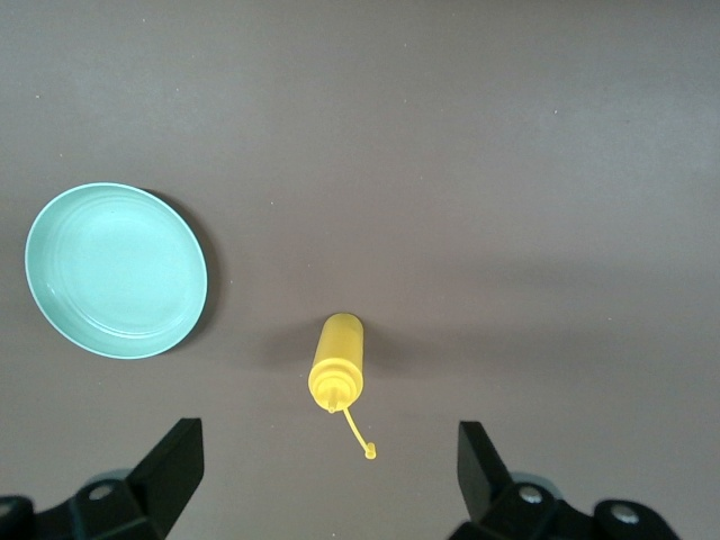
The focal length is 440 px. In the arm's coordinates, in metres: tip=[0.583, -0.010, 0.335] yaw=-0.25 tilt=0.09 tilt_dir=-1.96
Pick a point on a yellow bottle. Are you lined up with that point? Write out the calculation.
Yellow bottle: at (335, 374)
Where the gripper would land: (353, 264)
Error right in the picture ≈ -0.013 m
Error up in the picture ≈ -0.068 m
Picture right, in the arm's axes = (cos(yaw), sin(yaw)) = (cos(-0.25), sin(-0.25)) = (0.969, -0.247)
Picture up, in the arm's axes = (-sin(yaw), cos(yaw)) = (0.247, 0.969)
Move = error right × picture right + error up × picture up = -0.013 × (0.969, -0.247) + (-0.068) × (0.247, 0.969) = (-0.029, -0.063) m
Target = tip + move = (0.583, -0.010) + (-0.029, -0.063) = (0.554, -0.073) m
Distance to move = √((-0.029)² + (-0.063)²) = 0.069 m
Lined up (within 0.02 m)? 0.069 ≥ 0.02, so no
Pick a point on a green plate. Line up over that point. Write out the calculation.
Green plate: at (116, 270)
Where the gripper would land: (353, 264)
Error right in the picture ≈ -0.270 m
Error up in the picture ≈ -0.004 m
Picture right, in the arm's axes = (cos(yaw), sin(yaw)) = (cos(-0.25), sin(-0.25)) = (0.969, -0.247)
Picture up, in the arm's axes = (-sin(yaw), cos(yaw)) = (0.247, 0.969)
Move = error right × picture right + error up × picture up = -0.270 × (0.969, -0.247) + (-0.004) × (0.247, 0.969) = (-0.263, 0.063) m
Target = tip + move = (0.583, -0.010) + (-0.263, 0.063) = (0.320, 0.053) m
Distance to move = √((-0.263)² + 0.063²) = 0.270 m
Lined up before the move (within 0.02 m)? 0.270 ≥ 0.02, so no
